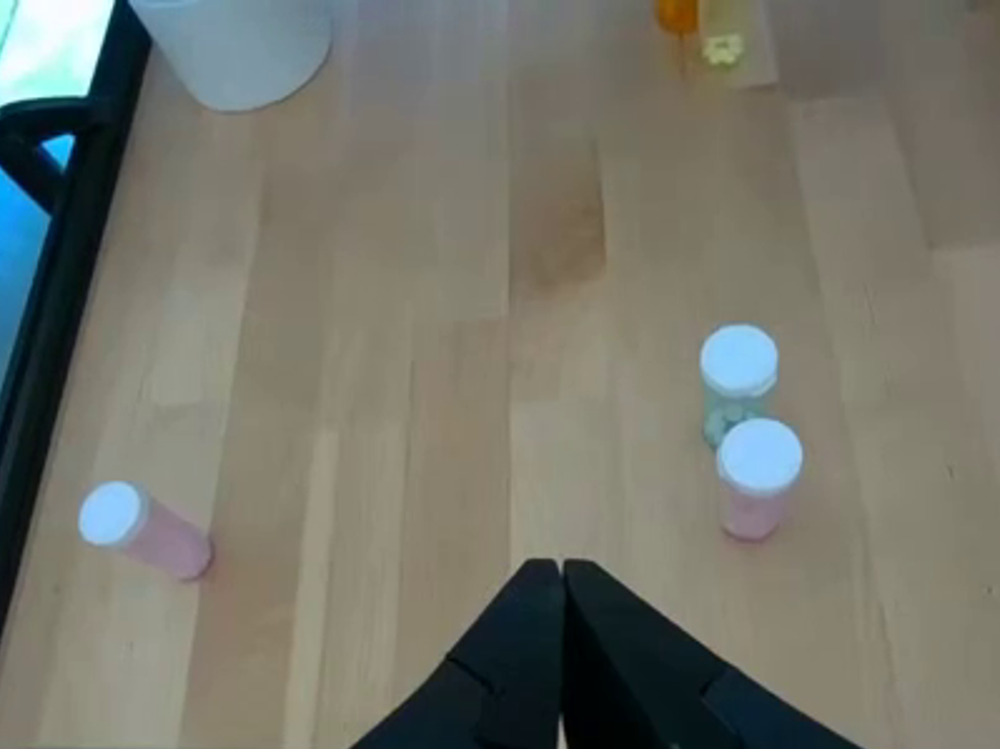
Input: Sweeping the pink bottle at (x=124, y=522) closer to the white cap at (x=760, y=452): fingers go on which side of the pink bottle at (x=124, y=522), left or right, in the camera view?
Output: Left
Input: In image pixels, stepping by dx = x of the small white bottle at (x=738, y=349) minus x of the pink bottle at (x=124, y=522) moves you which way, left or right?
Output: Right
